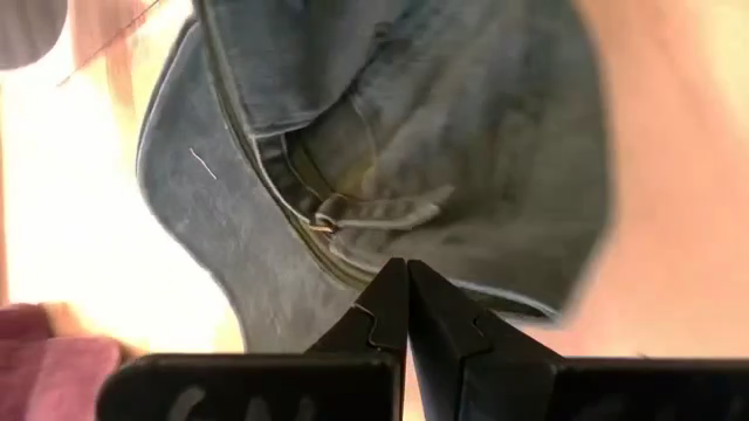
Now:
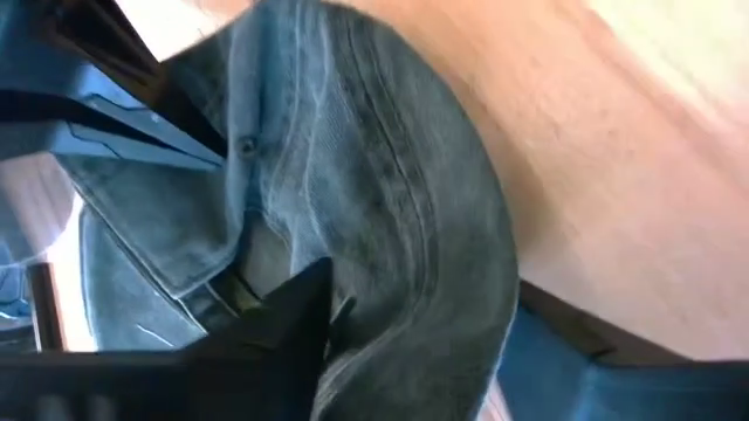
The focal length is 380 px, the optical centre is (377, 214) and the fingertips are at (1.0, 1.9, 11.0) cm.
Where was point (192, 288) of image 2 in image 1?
[270, 134]
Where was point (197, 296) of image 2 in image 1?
[269, 143]
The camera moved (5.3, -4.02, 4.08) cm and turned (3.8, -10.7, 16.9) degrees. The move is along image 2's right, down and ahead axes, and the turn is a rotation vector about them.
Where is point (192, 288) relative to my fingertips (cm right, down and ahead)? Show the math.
Match in image 1: (270, 134)
Lens distortion: small
With the camera's turn undone = (270, 134) rotated by (-3.8, 10.7, -16.9) degrees = (329, 185)
Parallax in x = 329 − 192 = 137 px
Pixels from centre = 329 − 377 = -48 px
Depth = (focal length × move right − pixels from centre × move ahead) ÷ parallax = (380 × 5.3 − (-48) × 4.08) ÷ 137 = (2014 − (-195.84)) ÷ 137 = 2209.84 ÷ 137 = 16.1 cm
Right of the camera = (x − centre x) × depth ÷ focal length = (192 − 377) × 16.1 ÷ 380 = -7.8 cm
Down from the camera = (y − centre y) × depth ÷ focal length = (288 − 214) × 16.1 ÷ 380 = 3.1 cm
Offset = (right, down, depth) − fingertips = (-7.8, 3.1, 16.1) − (1.0, 1.9, 11.0) = (-8.8, 1.2, 5.1) cm
Between the fingers? no
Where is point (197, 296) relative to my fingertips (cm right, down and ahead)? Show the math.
Match in image 1: (269, 143)
Lens distortion: small
With the camera's turn undone = (269, 143) rotated by (-3.8, 10.7, -16.9) degrees = (331, 193)
Parallax in x = 331 − 197 = 134 px
Pixels from centre = 331 − 377 = -46 px
Depth = (focal length × move right − pixels from centre × move ahead) ÷ parallax = (380 × 5.3 − (-46) × 4.08) ÷ 134 = (2014 − (-187.68)) ÷ 134 = 2201.68 ÷ 134 = 16.4 cm
Right of the camera = (x − centre x) × depth ÷ focal length = (197 − 377) × 16.4 ÷ 380 = -7.8 cm
Down from the camera = (y − centre y) × depth ÷ focal length = (296 − 214) × 16.4 ÷ 380 = 3.5 cm
Offset = (right, down, depth) − fingertips = (-7.8, 3.5, 16.4) − (1.0, 1.9, 11.0) = (-8.8, 1.6, 5.4) cm
Between the fingers? no
